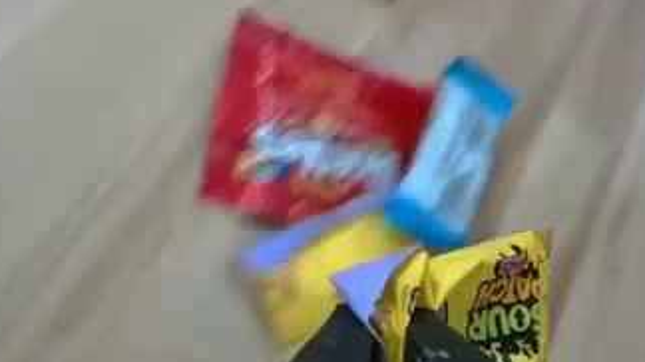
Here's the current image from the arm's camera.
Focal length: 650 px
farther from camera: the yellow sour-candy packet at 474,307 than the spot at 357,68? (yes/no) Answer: No
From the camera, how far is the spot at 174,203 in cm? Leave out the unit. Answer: 21.2
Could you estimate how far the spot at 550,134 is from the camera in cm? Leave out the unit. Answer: 29.7
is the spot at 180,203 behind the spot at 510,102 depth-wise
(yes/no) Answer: No
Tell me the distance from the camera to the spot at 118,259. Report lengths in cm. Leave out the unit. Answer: 19.8
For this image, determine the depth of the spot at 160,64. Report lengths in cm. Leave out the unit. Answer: 22.7
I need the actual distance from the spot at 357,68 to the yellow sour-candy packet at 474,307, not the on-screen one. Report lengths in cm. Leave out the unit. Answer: 15.4
